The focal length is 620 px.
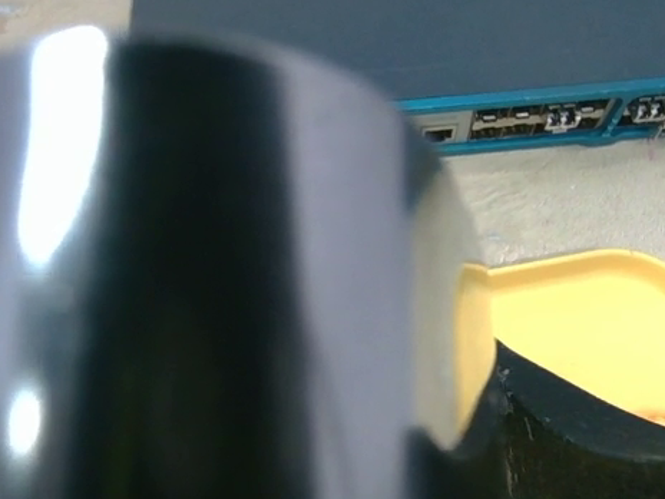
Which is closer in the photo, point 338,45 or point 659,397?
point 659,397

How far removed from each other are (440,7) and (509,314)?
13.7 cm

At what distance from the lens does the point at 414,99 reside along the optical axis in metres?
0.255

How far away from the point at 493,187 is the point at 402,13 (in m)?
0.087

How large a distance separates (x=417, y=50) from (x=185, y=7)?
0.107 m

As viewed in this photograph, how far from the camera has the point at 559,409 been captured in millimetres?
86

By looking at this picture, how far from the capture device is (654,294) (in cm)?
25.6

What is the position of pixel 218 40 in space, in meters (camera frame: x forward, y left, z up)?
(0.272, 0.050, 0.091)

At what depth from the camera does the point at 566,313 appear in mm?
255

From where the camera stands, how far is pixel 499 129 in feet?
0.910

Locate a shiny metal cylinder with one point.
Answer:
(181, 300)

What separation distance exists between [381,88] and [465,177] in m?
0.061

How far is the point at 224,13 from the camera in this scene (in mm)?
279

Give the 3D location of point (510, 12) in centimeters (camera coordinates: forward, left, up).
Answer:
(27.1, -7.8, 10.3)

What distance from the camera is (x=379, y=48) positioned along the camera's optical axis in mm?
266

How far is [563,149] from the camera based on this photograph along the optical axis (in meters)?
0.290
